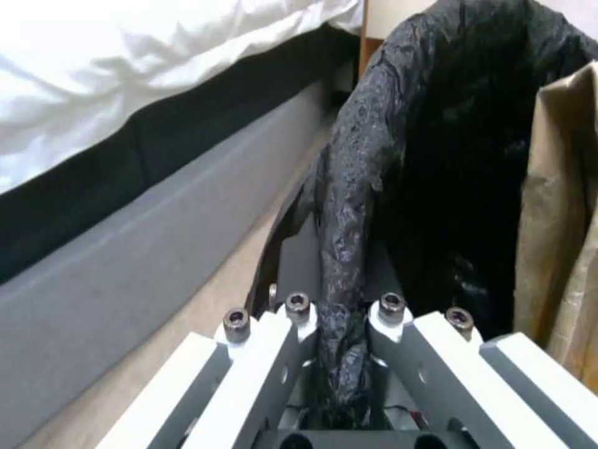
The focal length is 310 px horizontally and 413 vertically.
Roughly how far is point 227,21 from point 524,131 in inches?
18.05

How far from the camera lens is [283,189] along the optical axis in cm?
87.4

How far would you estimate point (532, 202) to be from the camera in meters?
0.158

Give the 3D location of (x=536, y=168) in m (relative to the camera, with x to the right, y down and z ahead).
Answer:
(0.119, -0.022, 0.153)

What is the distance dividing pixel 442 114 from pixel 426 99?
0.021 meters

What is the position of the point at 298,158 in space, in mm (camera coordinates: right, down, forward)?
(-6, -162, 954)

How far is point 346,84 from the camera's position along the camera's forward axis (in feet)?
4.286

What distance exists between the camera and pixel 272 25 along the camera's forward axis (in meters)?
0.591

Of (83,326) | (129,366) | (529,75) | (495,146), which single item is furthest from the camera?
(129,366)

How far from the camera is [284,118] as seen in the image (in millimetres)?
806

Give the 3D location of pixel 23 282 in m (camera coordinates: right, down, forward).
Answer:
(-0.343, 0.051, 0.375)

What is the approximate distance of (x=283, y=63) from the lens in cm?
73.5

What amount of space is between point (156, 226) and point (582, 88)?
0.524 meters

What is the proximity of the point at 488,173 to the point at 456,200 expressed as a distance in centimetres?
2.1

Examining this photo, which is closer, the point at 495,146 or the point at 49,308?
the point at 495,146

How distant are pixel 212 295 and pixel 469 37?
1.862ft

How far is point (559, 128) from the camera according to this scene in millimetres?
147

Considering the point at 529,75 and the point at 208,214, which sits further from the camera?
the point at 208,214

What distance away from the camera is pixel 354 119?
11.0cm

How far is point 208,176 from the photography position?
0.585m

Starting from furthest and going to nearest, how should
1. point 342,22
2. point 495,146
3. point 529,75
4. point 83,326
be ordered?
point 342,22 → point 83,326 → point 495,146 → point 529,75

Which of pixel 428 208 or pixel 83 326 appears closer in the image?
pixel 428 208

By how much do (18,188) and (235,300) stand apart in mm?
357
